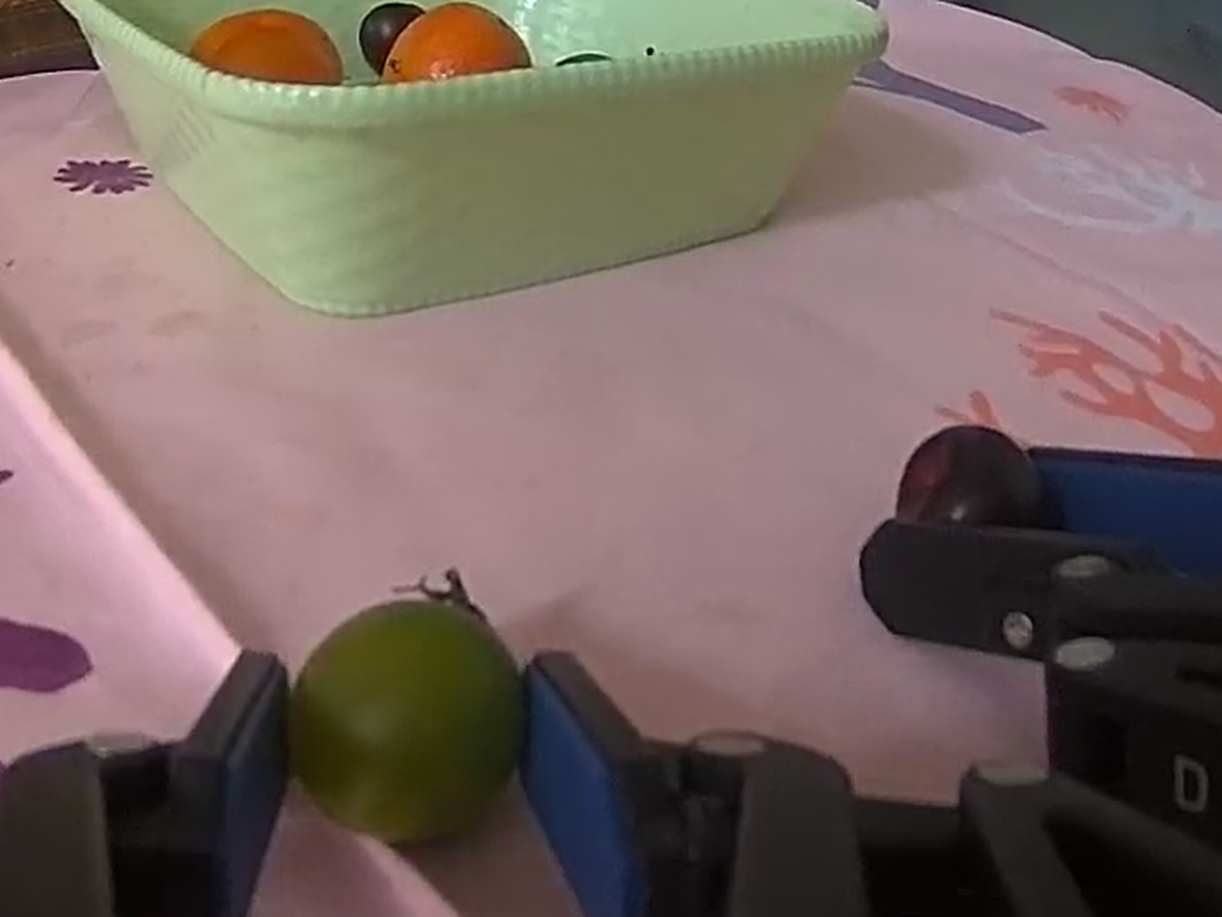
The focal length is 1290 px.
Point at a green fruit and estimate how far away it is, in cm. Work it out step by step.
Location: (409, 693)
Edge pixels: (374, 607), (438, 837)
Size in pixels = √((438 - 374)² + (837 - 607)²) = 239 px
Real size ≈ 2.8 cm
Depth = focal length × real size / size in pixels = 1290 × 2.8 / 239 = 15.1 cm
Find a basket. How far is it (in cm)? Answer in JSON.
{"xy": [363, 194], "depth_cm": 23.9}
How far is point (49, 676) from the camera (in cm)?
17.5
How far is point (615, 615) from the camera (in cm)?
19.3
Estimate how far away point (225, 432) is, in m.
0.227
